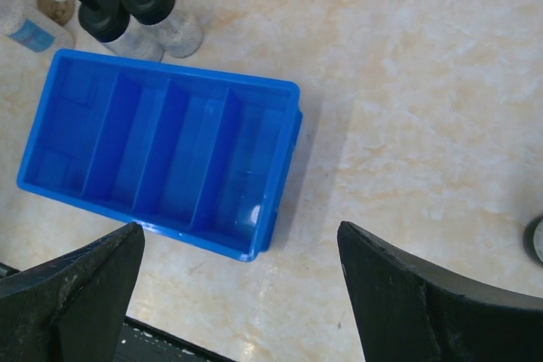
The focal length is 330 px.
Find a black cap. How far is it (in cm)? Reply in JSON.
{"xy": [103, 15], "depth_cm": 39.7}
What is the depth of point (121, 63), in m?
0.412
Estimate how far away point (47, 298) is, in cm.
7.6
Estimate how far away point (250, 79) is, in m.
0.364
